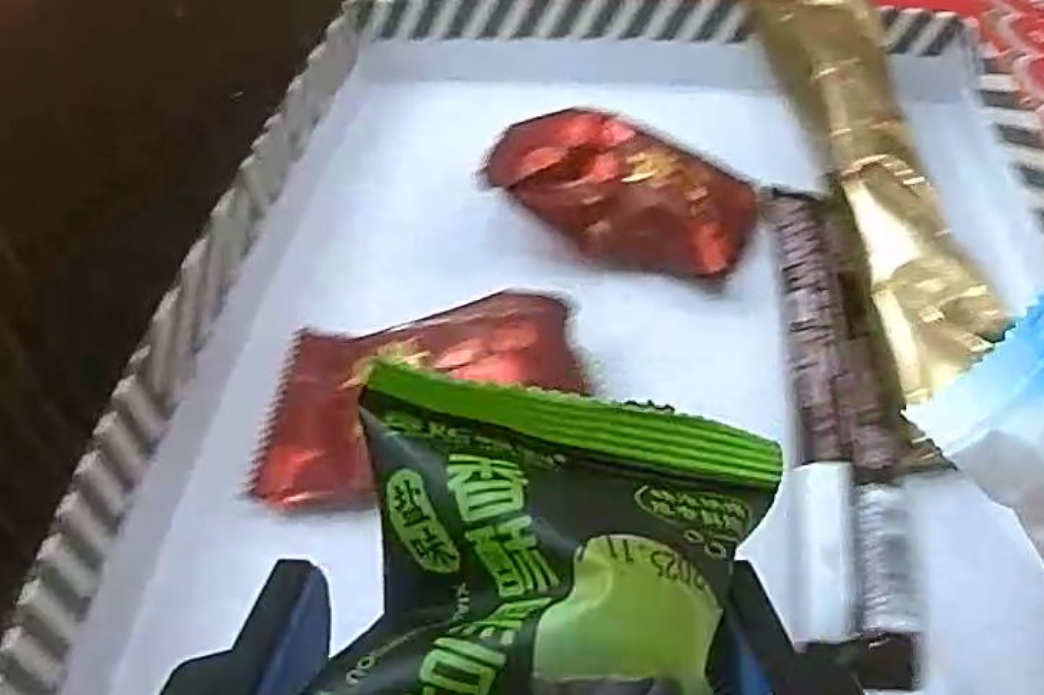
(1) If the gold packet at (937, 318) and the red foil packet at (642, 201) were both pushed leftward across the camera's view, which of the gold packet at (937, 318) or the red foil packet at (642, 201) would be in the lead?
Solution: the red foil packet
(2) If the photo were rotated 180 degrees, would the gold packet at (937, 318) be to the left or right of the red foil packet at (642, 201)?
Solution: left
(3) With a depth crop keeping only points farther than some threshold, which of the red foil packet at (642, 201) or the green snack packet at (530, 681) could be kept while the other is removed?
Solution: the red foil packet
(4) If you ran a tape measure from the lens to each object, which of the green snack packet at (530, 681) or the gold packet at (937, 318) would give the larger reading?
Solution: the gold packet
